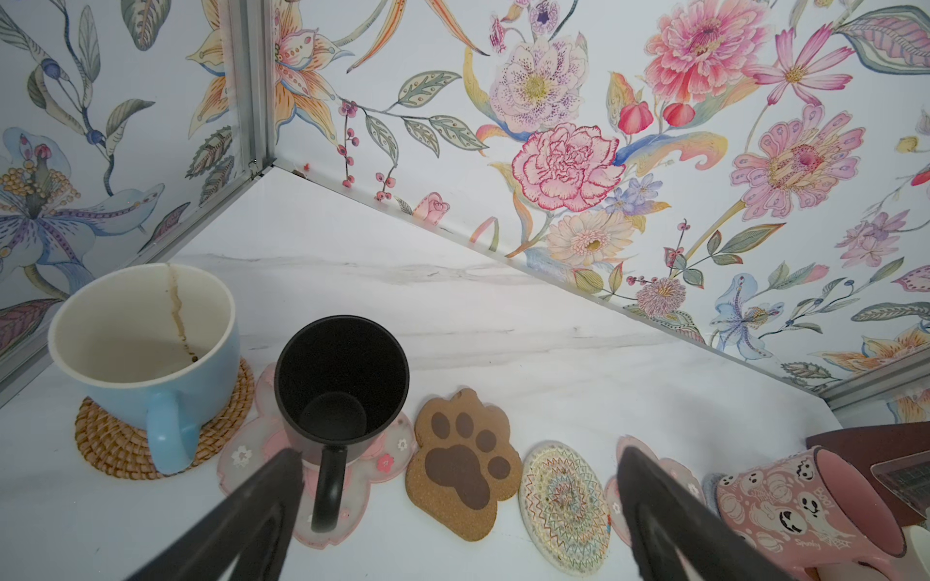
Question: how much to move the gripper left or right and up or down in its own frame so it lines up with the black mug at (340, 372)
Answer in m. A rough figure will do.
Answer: To line the gripper up with the black mug at (340, 372) in its own frame, it should move 0.10m to the left and 0.11m down.

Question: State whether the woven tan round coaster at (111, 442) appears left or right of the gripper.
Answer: I'm going with left.

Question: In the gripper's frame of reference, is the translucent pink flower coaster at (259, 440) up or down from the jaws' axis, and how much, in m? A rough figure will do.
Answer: The up/down offset of the translucent pink flower coaster at (259, 440) from the tool axis, in the tool frame, is 0.14m down.

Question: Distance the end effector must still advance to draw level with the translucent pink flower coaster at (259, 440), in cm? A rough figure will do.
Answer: About 13cm.

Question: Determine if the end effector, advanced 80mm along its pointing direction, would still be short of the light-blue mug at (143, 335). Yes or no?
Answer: Yes

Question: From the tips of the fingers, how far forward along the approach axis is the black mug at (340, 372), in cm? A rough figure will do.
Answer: The black mug at (340, 372): 16cm.

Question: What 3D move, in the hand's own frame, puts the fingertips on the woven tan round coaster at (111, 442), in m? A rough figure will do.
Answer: In the end effector's own frame, reaching the woven tan round coaster at (111, 442) takes a move of 0.25m to the left, 0.11m down and 0.10m forward.

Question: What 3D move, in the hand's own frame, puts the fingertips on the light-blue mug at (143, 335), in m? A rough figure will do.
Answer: Using the gripper's own axes, the move from the fingertips to the light-blue mug at (143, 335) is 0.23m to the left, 0.05m down and 0.14m forward.

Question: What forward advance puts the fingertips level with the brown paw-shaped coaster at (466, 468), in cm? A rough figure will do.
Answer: 14cm along the approach axis.

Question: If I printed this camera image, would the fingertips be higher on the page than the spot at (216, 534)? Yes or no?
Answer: Yes.

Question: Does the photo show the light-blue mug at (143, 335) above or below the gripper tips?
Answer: In the photo, the light-blue mug at (143, 335) is above the gripper tips.

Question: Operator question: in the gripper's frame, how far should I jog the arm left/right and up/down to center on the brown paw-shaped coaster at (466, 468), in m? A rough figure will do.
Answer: The sideways and vertical offset from the gripper's axis to the brown paw-shaped coaster at (466, 468) is 0.01m to the right and 0.20m down.

